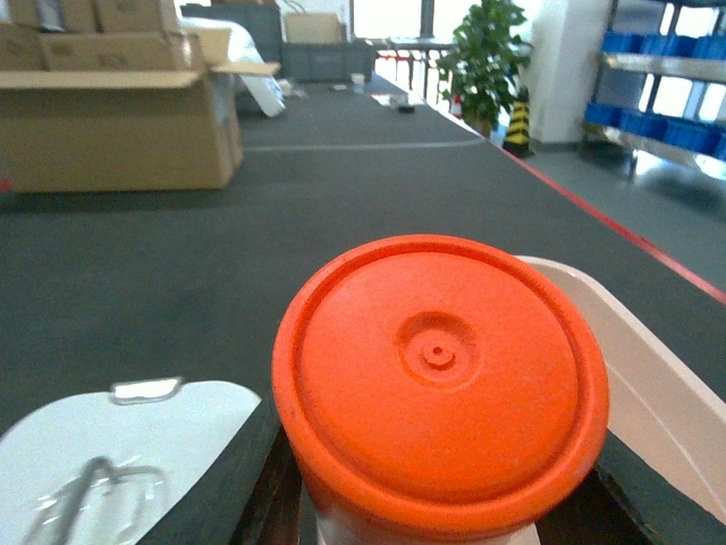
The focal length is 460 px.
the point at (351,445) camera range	60 millimetres
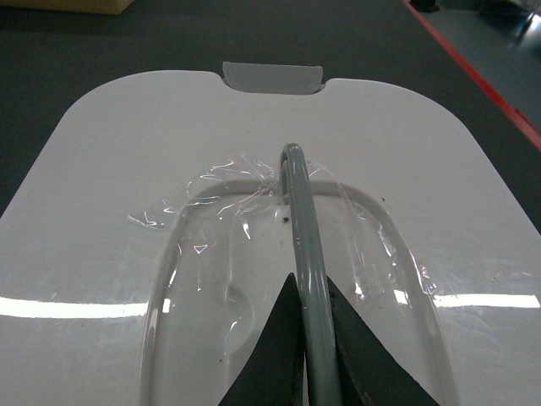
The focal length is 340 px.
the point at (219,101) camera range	195 millimetres
